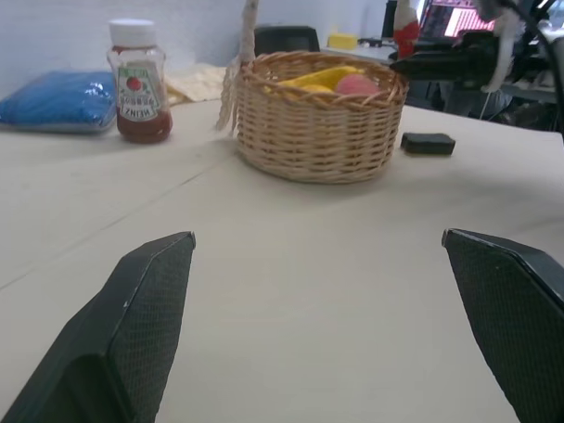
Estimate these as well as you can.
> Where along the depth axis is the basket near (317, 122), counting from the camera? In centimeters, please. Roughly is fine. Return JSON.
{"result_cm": 37}
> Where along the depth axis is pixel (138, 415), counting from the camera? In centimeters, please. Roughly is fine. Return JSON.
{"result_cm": 6}
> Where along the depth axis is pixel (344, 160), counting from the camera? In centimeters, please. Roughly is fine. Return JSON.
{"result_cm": 39}
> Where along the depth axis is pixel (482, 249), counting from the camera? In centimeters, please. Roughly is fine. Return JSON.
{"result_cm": 8}
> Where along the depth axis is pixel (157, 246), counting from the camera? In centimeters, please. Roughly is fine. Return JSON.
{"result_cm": 8}
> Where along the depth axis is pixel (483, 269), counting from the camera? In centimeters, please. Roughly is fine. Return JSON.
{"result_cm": 8}
